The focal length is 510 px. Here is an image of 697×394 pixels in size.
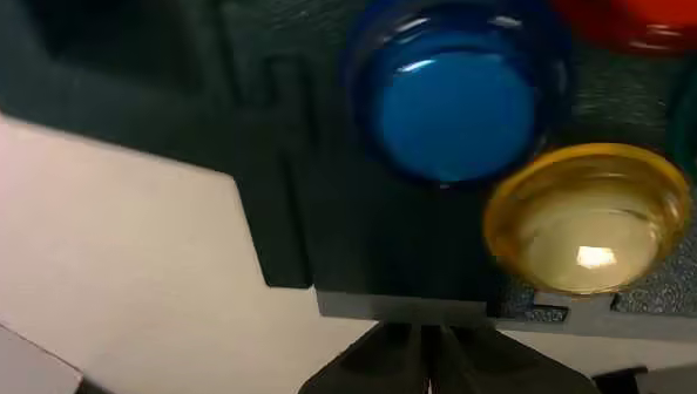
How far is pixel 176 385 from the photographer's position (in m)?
0.32

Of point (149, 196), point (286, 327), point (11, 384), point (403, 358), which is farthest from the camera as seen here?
point (11, 384)

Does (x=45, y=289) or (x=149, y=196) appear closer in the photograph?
(x=149, y=196)

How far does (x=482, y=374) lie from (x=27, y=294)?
0.863 ft

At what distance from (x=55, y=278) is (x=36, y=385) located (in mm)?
122

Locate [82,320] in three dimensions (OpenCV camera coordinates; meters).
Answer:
(-0.142, 0.067, 0.282)

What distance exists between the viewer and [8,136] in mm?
201

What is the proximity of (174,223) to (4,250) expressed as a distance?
9.2 cm

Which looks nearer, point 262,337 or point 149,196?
point 149,196

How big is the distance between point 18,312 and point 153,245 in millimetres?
111

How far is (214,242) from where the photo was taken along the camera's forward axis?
0.739 feet

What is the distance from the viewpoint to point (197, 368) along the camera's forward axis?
0.30 metres

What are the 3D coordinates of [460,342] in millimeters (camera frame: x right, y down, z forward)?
(23, 30, 100)

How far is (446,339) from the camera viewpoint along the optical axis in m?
0.10

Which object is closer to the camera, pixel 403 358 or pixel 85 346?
pixel 403 358

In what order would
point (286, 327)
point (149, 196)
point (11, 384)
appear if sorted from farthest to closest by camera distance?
point (11, 384), point (286, 327), point (149, 196)

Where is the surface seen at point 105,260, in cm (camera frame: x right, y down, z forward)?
(-11.2, 3.0, 24.3)

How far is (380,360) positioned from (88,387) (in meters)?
0.33

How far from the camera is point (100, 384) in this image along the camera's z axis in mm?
337

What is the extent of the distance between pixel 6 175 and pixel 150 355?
0.13 meters

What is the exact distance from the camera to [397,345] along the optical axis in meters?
0.10

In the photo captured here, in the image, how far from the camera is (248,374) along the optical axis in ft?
0.99

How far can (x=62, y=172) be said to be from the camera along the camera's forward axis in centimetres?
21.0
